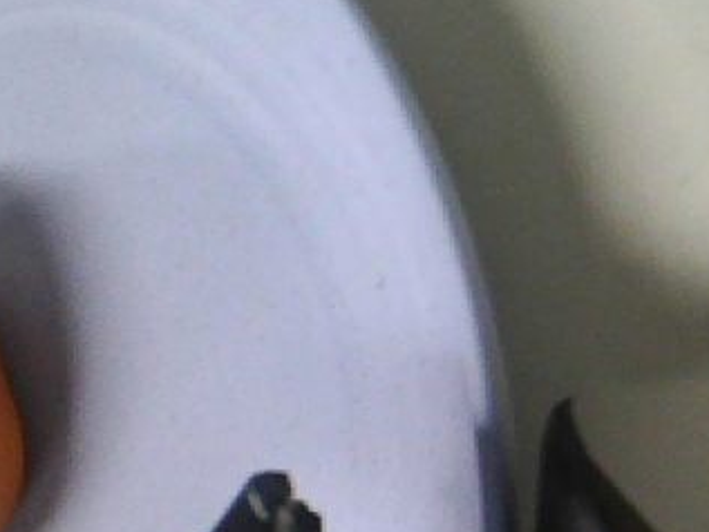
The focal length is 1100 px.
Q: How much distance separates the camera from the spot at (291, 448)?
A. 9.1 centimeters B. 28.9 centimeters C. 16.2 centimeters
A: C
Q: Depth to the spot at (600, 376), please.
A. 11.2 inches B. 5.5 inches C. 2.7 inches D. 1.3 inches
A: B
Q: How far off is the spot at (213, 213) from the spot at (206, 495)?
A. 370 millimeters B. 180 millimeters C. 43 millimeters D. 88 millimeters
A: C
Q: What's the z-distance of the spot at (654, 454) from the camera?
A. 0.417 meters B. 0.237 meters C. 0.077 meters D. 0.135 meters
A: D
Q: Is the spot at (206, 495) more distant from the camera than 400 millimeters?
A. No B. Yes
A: A
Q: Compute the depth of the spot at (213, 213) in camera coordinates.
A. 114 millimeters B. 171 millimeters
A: B
